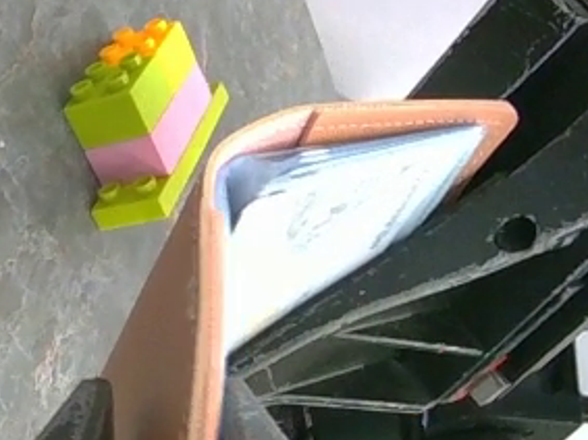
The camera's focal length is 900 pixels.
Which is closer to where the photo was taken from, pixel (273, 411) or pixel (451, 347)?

Pixel (451, 347).

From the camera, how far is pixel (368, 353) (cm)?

23.1 cm.

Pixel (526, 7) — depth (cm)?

21.6 cm.

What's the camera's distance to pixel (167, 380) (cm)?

12.0 cm.

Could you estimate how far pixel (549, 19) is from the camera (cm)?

21.3 cm.

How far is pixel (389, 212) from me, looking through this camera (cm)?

19.5 cm.

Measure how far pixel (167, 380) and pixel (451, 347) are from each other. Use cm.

12.7 cm.

